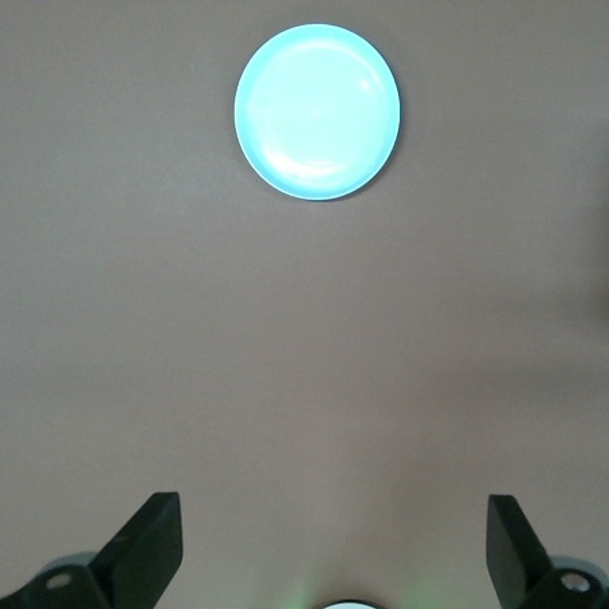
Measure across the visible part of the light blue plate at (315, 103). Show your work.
Physical size ≈ 18.4 cm
Opposite edges: (235, 112), (399, 112)
Size in the image = 399 − 235 = 164 px
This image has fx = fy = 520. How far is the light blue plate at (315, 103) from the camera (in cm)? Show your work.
Depth = focal length × physical size / size in the image = 520 × 18.4 / 164 = 58.3 cm
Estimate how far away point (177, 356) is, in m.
0.658
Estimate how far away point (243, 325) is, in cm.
64.5
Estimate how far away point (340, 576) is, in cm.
70.6
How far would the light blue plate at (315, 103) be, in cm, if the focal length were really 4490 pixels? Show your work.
Depth = focal length × physical size / size in the image = 4490 × 18.4 / 164 = 503.8 cm
